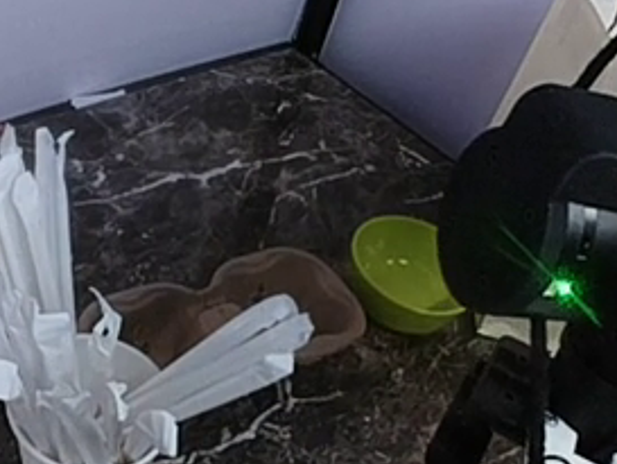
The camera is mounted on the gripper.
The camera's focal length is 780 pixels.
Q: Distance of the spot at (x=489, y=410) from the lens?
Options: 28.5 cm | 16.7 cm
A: 28.5 cm
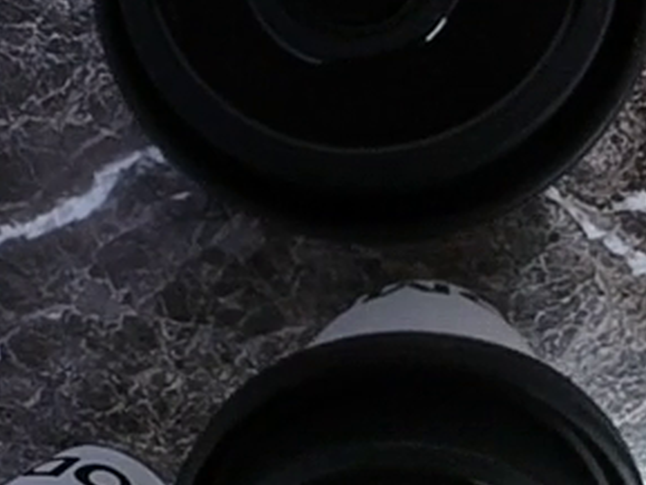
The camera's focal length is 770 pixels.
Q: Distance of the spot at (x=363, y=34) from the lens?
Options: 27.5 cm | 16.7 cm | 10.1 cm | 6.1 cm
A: 10.1 cm
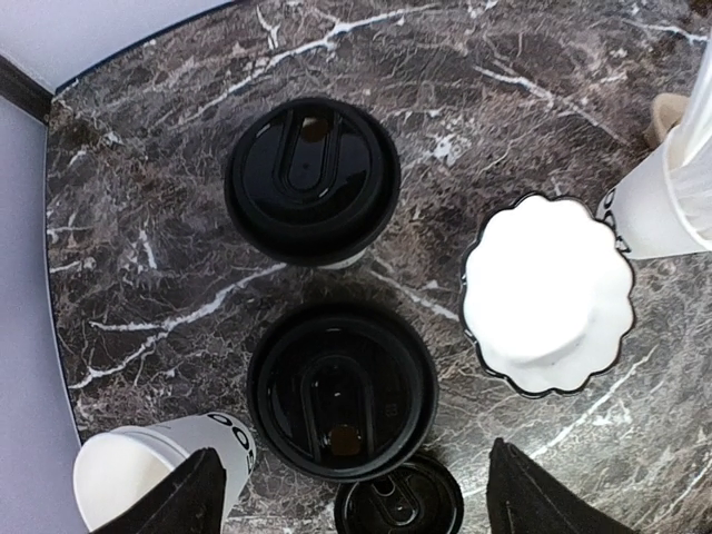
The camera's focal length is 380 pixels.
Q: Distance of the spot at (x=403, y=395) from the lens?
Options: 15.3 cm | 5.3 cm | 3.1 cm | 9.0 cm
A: 15.3 cm
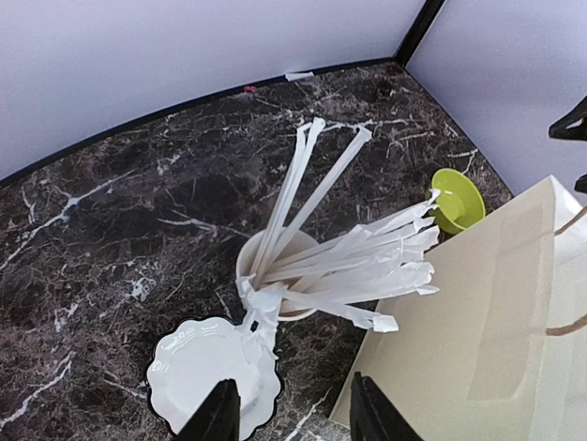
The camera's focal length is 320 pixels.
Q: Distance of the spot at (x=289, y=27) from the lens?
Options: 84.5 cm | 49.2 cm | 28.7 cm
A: 49.2 cm
